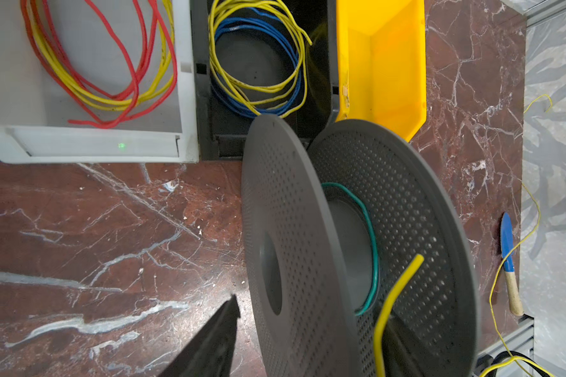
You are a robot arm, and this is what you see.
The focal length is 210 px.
[request] wrist view, fingers at the black bin @ 202,99, up or down?
[reply] up
[request] How far is it, along the gripper's heading, from the fingertips to the black bin @ 202,99? Measure in cm. Roughly is fine. Spell it out.
[reply] eleven centimetres
[request] Do we move right or left to line up with the white tray @ 99,146?
[reply] left
[request] Side of the black bin @ 202,99 with respect to the end effector: left or right?
[reply] left
[request] Is the white tray @ 99,146 higher or lower than the gripper's aim point in the wrist camera, and by what distance? Measure in cm. Roughly is fine. Spell it out.
[reply] up: four centimetres
[request] In the direction the gripper is pointing, how far off is the white tray @ 99,146? Measure in cm. Roughly is fine. Spell it out.
[reply] ten centimetres
